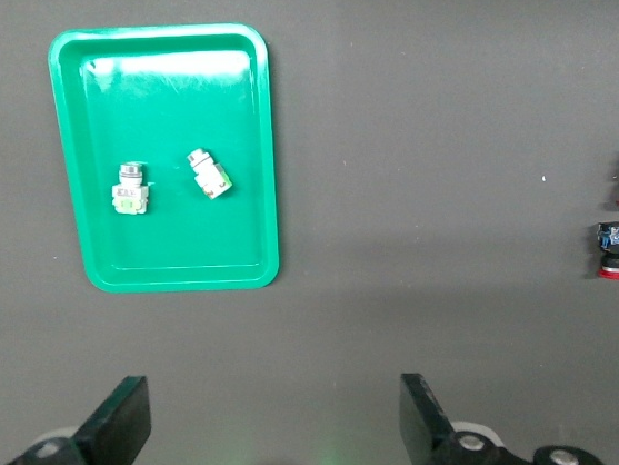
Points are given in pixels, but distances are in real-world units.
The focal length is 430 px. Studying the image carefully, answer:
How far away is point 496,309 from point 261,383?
0.365m

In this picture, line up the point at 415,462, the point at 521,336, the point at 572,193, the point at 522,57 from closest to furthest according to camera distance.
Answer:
the point at 415,462 < the point at 522,57 < the point at 572,193 < the point at 521,336

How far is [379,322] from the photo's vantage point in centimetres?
62.7

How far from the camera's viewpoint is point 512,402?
0.663 meters

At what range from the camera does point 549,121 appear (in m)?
0.562

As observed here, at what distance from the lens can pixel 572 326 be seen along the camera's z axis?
2.076ft

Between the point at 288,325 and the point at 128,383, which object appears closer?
the point at 128,383

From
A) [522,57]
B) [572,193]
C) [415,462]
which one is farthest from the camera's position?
[572,193]

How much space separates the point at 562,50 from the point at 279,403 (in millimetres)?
622

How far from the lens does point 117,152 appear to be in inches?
22.31

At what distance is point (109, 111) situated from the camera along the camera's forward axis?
1.817 ft

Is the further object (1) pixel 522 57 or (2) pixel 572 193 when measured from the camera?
(2) pixel 572 193

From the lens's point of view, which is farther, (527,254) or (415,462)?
(527,254)

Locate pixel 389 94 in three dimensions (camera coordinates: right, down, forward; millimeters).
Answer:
(101, -176, 551)

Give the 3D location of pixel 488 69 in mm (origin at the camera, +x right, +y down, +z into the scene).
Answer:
(225, -205, 545)

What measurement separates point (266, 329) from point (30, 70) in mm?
462

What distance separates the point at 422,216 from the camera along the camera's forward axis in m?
0.591

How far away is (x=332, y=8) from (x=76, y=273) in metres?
0.497

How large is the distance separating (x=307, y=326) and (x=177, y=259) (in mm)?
210

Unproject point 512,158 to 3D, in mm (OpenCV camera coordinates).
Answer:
(269, -98, 573)

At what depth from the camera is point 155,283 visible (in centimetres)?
58.3

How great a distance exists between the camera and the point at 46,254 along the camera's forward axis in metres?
0.600

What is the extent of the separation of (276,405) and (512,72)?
0.573 meters
